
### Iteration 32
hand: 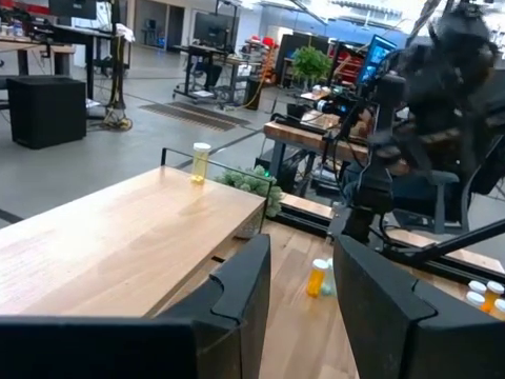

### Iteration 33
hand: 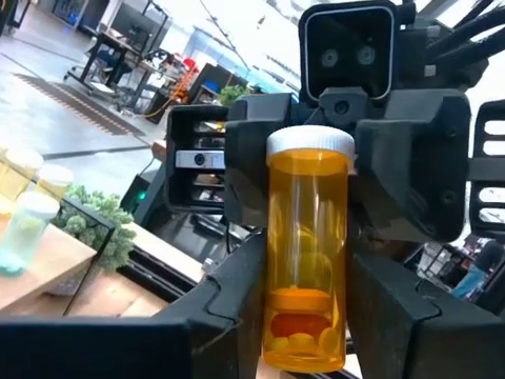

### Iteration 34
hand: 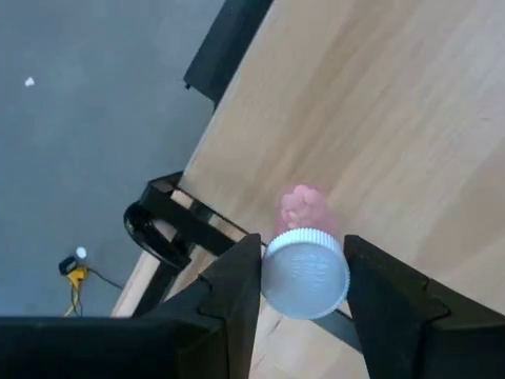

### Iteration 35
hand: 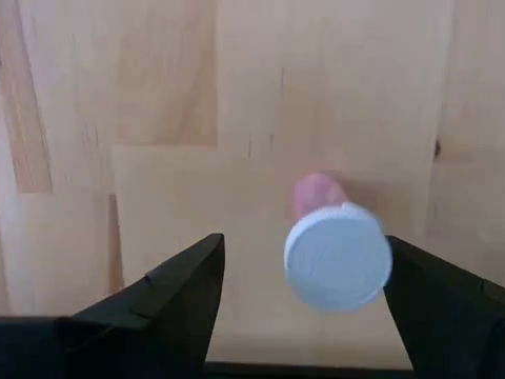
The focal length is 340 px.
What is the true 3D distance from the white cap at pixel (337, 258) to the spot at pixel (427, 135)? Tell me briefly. approx 0.08 metres
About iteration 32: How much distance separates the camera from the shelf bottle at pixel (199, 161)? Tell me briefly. Depth: 0.55 metres.
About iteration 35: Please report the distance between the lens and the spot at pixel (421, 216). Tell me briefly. 0.15 metres or so.
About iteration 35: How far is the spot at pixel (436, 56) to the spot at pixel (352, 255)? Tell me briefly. They're about 0.09 metres apart.
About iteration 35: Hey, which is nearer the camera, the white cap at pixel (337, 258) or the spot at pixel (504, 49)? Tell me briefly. the white cap at pixel (337, 258)
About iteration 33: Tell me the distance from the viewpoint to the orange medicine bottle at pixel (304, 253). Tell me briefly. 0.09 metres from the camera.
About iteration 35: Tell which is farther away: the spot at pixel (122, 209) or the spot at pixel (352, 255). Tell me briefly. Farther: the spot at pixel (122, 209)
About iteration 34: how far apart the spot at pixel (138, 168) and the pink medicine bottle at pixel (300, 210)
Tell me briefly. Somewhere around 1.23 metres.
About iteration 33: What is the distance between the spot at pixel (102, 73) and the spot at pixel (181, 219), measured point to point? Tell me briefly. roughly 3.51 metres
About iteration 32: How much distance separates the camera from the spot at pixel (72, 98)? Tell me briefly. I'd say 3.20 metres.
